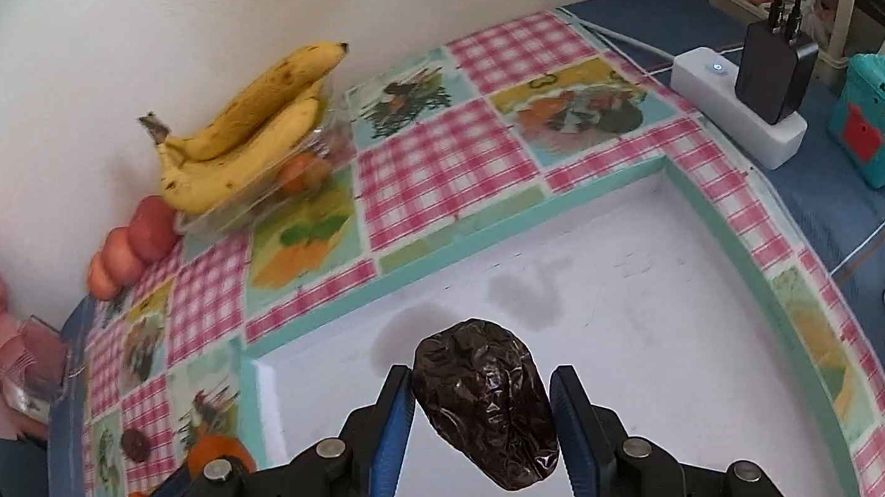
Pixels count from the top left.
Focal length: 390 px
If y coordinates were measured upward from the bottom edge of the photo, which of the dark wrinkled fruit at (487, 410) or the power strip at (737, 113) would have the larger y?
the power strip

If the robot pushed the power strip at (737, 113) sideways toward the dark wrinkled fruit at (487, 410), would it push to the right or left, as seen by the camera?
left

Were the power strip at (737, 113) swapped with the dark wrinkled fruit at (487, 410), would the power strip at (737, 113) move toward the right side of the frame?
no

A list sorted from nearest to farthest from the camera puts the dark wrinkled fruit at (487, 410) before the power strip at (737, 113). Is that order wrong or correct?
correct

